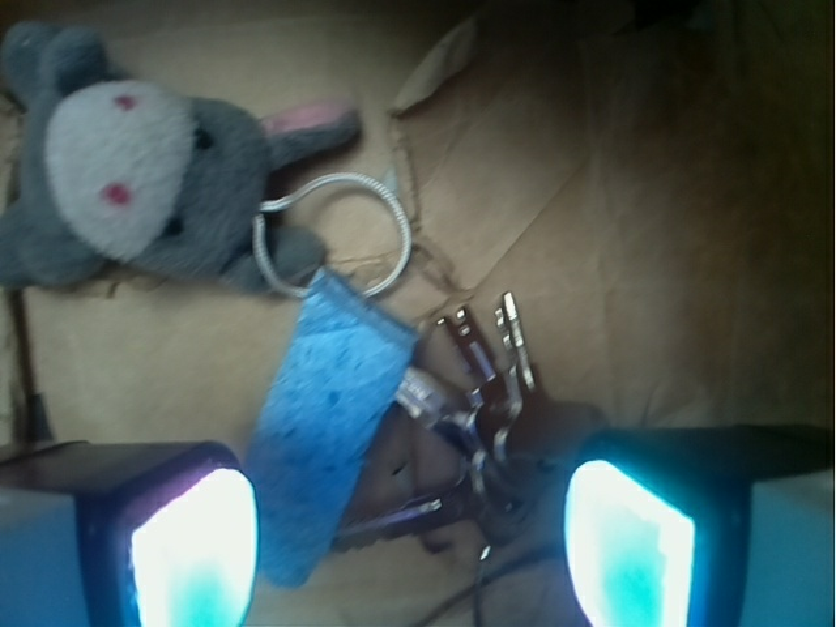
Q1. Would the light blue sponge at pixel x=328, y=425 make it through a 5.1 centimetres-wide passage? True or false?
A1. True

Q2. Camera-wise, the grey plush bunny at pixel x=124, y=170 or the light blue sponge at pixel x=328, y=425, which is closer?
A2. The grey plush bunny

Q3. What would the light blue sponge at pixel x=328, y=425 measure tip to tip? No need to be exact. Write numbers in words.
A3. Seven centimetres

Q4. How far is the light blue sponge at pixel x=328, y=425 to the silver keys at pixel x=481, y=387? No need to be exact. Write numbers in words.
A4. Four centimetres

